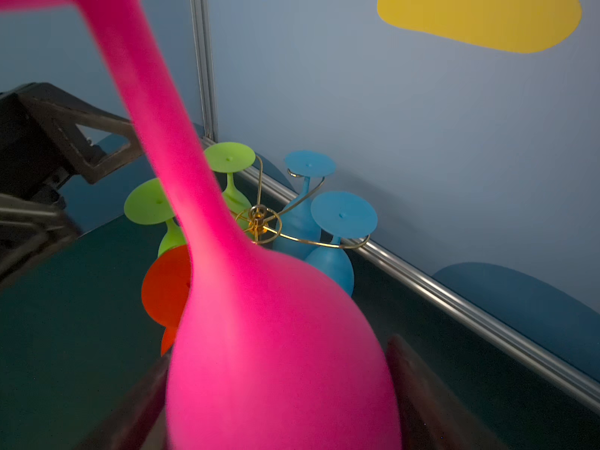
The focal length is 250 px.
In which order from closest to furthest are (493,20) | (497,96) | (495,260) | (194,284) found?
(194,284)
(493,20)
(497,96)
(495,260)

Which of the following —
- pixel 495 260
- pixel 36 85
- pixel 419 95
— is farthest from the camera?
pixel 495 260

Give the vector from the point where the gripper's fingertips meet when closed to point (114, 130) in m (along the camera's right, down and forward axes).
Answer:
(-0.111, -0.100, 0.053)

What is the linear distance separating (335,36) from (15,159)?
0.514m

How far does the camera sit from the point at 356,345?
0.238 ft

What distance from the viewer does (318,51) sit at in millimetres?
508

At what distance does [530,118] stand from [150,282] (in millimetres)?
528

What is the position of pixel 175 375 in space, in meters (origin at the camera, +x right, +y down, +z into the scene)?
(-0.033, 0.036, 0.066)

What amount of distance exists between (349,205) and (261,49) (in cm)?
49.2

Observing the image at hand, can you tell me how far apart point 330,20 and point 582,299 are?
633 mm

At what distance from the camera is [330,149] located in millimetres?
612

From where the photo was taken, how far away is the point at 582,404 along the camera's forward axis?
21.27 inches

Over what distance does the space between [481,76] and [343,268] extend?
343mm

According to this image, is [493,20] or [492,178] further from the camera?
[492,178]

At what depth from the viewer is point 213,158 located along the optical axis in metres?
0.341

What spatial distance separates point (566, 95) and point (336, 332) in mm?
483

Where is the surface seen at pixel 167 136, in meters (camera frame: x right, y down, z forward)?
(-0.027, -0.017, 0.049)

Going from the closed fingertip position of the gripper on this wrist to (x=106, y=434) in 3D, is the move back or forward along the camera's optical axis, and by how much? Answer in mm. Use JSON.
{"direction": "back", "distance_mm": 40}

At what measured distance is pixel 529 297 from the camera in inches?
20.44

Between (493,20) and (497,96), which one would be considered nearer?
(493,20)

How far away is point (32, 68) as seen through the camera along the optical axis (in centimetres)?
45.0

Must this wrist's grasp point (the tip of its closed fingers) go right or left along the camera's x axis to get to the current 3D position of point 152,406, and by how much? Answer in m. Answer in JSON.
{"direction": "left", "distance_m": 0.032}

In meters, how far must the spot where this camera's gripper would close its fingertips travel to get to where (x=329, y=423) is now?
0.039

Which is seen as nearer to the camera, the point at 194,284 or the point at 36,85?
the point at 194,284

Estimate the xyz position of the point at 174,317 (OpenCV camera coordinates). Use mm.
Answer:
(-98, 66, 195)

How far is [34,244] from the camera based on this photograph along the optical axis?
0.122 metres

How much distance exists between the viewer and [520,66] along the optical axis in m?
0.361
